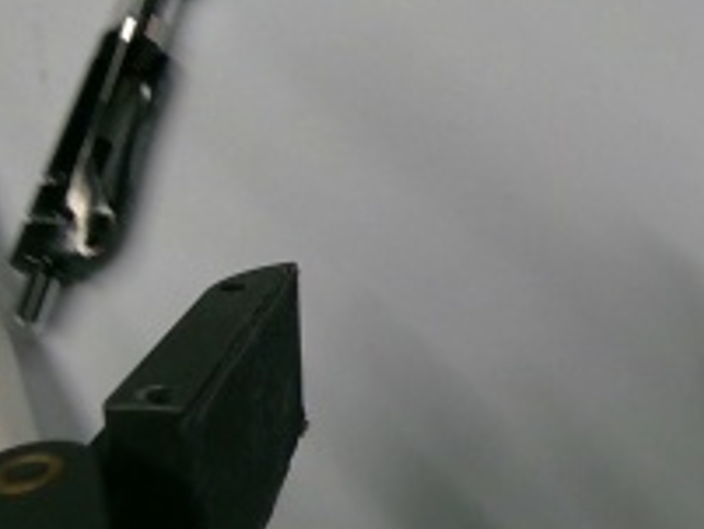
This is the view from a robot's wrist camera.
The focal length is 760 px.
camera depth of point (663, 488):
0.12 m
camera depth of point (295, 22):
0.16 m
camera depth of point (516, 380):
0.13 m
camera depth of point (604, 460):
0.13 m
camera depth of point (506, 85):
0.15 m
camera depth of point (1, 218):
0.15 m
